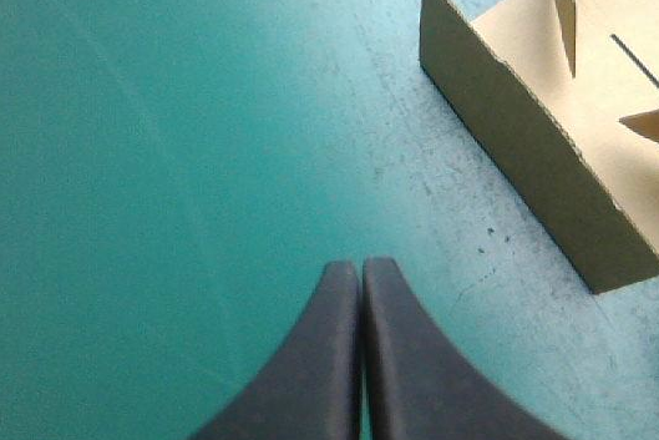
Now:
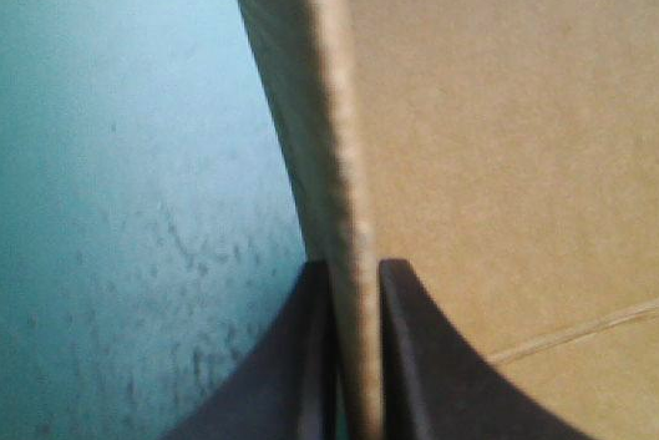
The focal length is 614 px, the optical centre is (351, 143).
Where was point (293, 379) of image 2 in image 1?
on the gripper
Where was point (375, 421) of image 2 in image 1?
moved
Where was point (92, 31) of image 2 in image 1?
out of view
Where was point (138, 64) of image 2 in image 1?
out of view
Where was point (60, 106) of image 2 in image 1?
out of view
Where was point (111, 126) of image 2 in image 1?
out of view
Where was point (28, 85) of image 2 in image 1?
out of view
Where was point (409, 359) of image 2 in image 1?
on the gripper
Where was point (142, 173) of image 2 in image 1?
out of view
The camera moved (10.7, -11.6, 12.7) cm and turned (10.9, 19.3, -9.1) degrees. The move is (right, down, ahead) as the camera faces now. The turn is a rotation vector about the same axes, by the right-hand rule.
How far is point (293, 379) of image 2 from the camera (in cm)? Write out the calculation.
Same point in image 1: it moves with the camera, so can't triangulate
Depth by eye ≈ 7.7 cm
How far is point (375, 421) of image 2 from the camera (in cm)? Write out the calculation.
Same point in image 1: it moved, so can't triangulate
Depth by eye ≈ 9.0 cm
